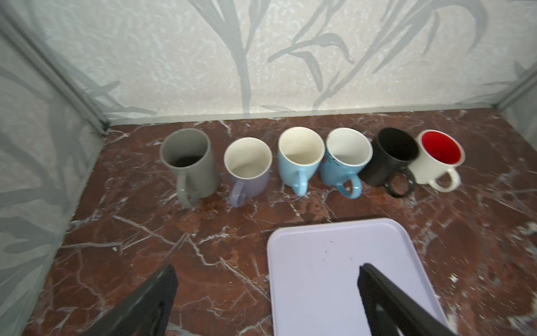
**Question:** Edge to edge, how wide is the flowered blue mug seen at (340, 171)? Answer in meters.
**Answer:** 0.067 meters

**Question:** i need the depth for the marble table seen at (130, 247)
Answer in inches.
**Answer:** 13.4 inches

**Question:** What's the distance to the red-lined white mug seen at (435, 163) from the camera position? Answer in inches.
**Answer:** 14.5 inches

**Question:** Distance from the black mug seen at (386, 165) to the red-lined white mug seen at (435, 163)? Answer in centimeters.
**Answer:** 10.0 centimeters

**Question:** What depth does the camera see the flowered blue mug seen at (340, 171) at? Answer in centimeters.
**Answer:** 34.1 centimeters

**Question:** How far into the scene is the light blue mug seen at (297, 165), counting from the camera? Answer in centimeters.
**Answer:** 32.1 centimeters

